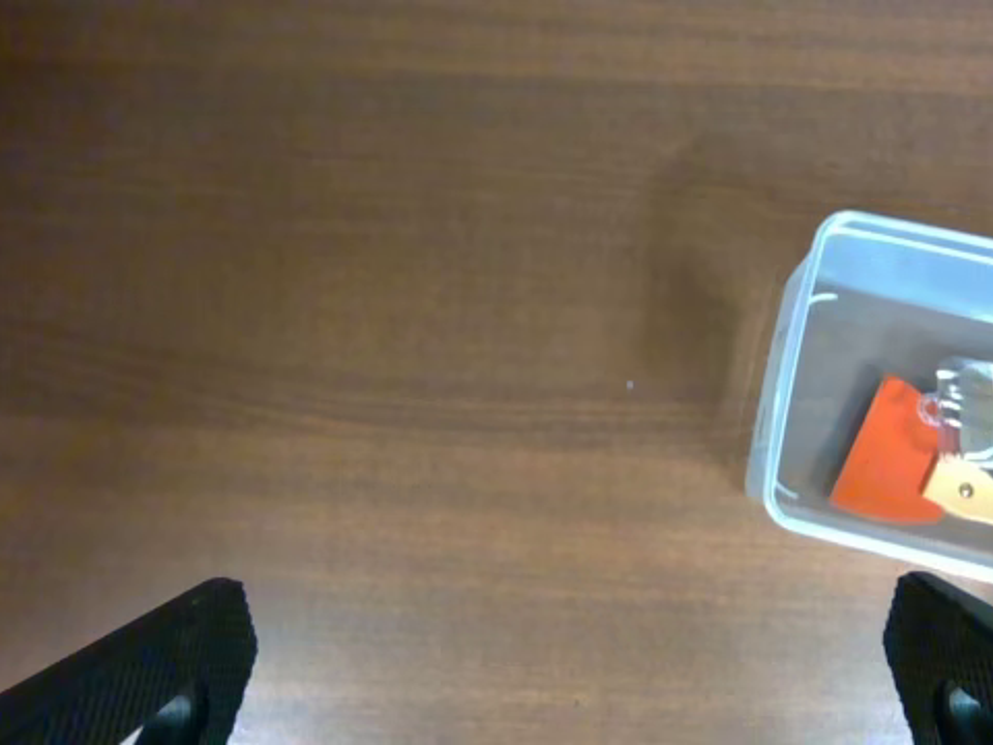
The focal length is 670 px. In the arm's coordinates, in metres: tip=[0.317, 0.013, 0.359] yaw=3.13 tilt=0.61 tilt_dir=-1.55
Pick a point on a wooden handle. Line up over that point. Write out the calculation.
Wooden handle: at (960, 489)
Going straight down, the gripper lands at: (584, 504)
Offset right in the picture ≈ 0.250 m
Offset up in the picture ≈ 0.012 m
Picture right, in the arm's axes = (cos(yaw), sin(yaw)) = (cos(3.13), sin(3.13)) = (-1.000, 0.012)
Picture up, in the arm's axes = (-sin(yaw), cos(yaw)) = (-0.012, -1.000)
Move = offset right × picture right + offset up × picture up = 0.250 × (-1.000, 0.012) + 0.012 × (-0.012, -1.000) = (-0.250, -0.009) m
Goal = tip + move = (0.317, 0.013) + (-0.250, -0.009) = (0.067, 0.004) m
Distance to move = √((-0.250)² + (-0.009)²) = 0.250 m
Lined up already (within 0.02 m)? 0.250 ≥ 0.02, so no
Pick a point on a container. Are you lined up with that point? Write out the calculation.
Container: at (911, 292)
Going straight down, the gripper lands at: (584, 504)
Offset right in the picture ≈ 0.220 m
Offset up in the picture ≈ 0.143 m
Picture right, in the arm's axes = (cos(yaw), sin(yaw)) = (cos(3.13), sin(3.13)) = (-1.000, 0.012)
Picture up, in the arm's axes = (-sin(yaw), cos(yaw)) = (-0.012, -1.000)
Move = offset right × picture right + offset up × picture up = 0.220 × (-1.000, 0.012) + 0.143 × (-0.012, -1.000) = (-0.222, -0.140) m
Goal = tip + move = (0.317, 0.013) + (-0.222, -0.140) = (0.095, -0.127) m
Distance to move = √((-0.222)² + (-0.140)²) = 0.262 m
Lined up (within 0.02 m)? 0.262 ≥ 0.02, so no
